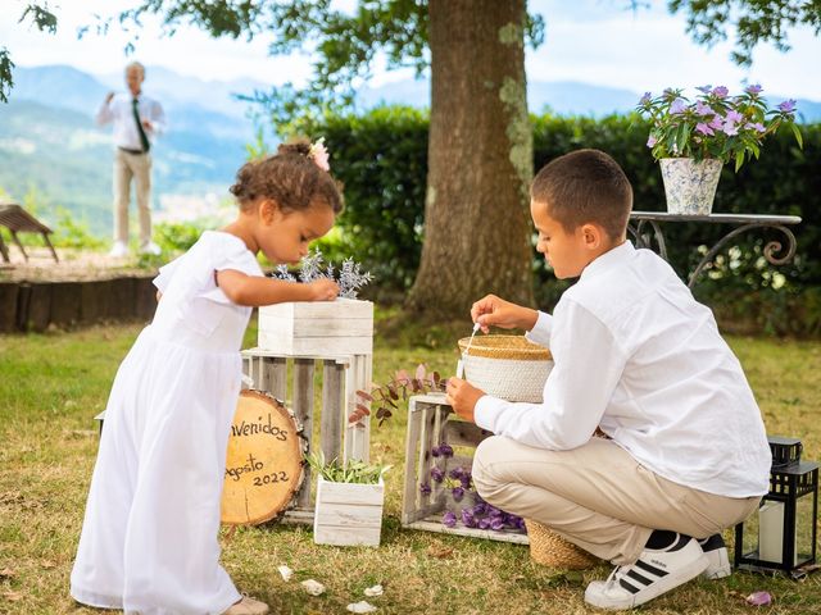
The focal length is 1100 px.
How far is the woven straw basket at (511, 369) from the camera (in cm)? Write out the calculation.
Opposite edges: (461, 362), (553, 362)
Physical size ≈ 29.0 cm
Size in the image = 553 - 461 = 92 px
Depth = focal length * physical size / size in the image = 1100 * 29.0 / 92 = 346.7 cm
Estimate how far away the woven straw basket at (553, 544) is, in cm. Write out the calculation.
Opposite edges: (524, 520), (595, 564)
Physical size ≈ 26.5 cm
Size in the image = sqrt((595 - 524)^2 + (564 - 520)^2) = 84 px
Depth = focal length * physical size / size in the image = 1100 * 26.5 / 84 = 347.0 cm
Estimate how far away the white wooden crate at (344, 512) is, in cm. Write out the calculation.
Opposite edges: (314, 512), (383, 512)
Physical size ≈ 22.9 cm
Size in the image = 383 - 314 = 69 px
Depth = focal length * physical size / size in the image = 1100 * 22.9 / 69 = 365.1 cm
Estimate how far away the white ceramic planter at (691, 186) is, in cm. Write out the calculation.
Opposite edges: (659, 164), (723, 164)
Physical size ≈ 23.0 cm
Size in the image = 723 - 659 = 64 px
Depth = focal length * physical size / size in the image = 1100 * 23.0 / 64 = 395.3 cm
